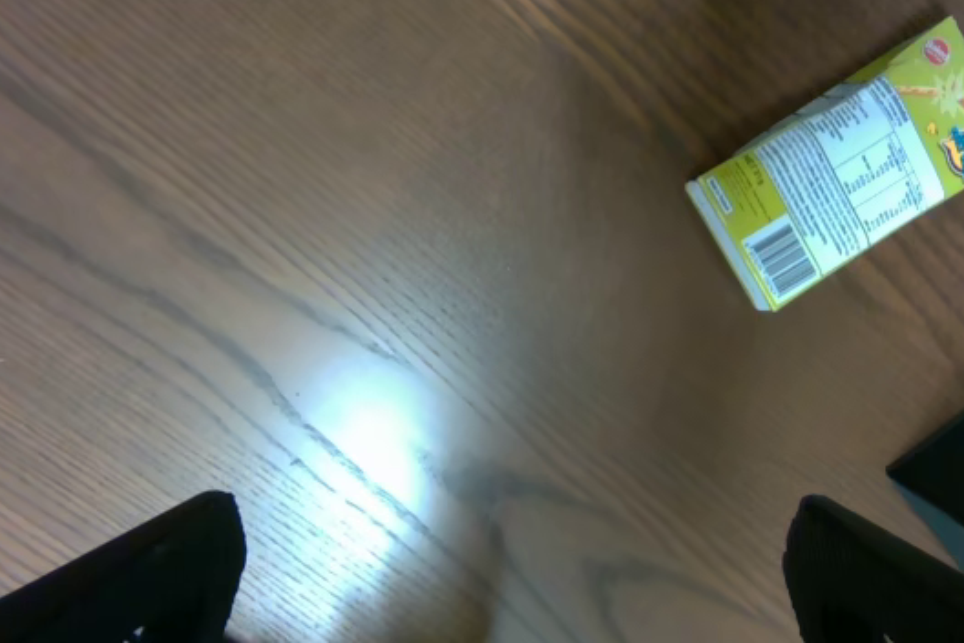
Question: What's the lateral misalignment of the yellow packet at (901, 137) relative to the jaws?
A) 19.1 cm right B) 19.1 cm left
Answer: A) 19.1 cm right

Question: The yellow packet is how far from the camera?
A) 45.8 cm B) 117.5 cm C) 73.4 cm D) 28.6 cm
Answer: D) 28.6 cm

Question: What is the up/down distance the TCP must travel in the tool frame to align with the yellow packet?
A) 2.4 cm up B) 2.4 cm down
Answer: A) 2.4 cm up

